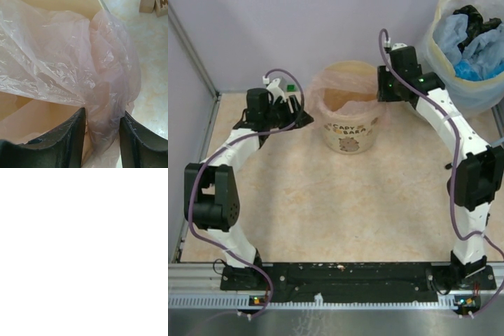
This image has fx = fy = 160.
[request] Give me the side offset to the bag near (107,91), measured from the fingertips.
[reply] 0.6 cm right
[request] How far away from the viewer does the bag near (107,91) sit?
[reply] Approximately 12.8 cm
